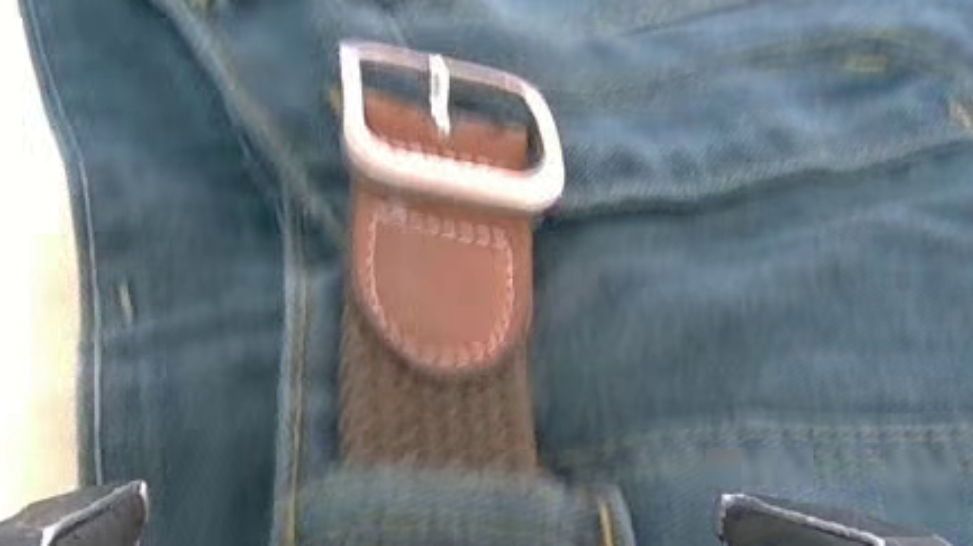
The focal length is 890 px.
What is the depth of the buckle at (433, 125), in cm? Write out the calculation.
Real size ≈ 4.3 cm
Opposite edges: (341, 106), (559, 151)
Size in pixels = sqrt((559 - 341)^2 + (151 - 106)^2) = 223 px
Distance from the camera = focal length * real size / size in pixels = 890 * 4.3 / 223 = 17.2 cm
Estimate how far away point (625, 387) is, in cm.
15.8
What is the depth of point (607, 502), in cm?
14.0
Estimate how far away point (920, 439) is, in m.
0.150
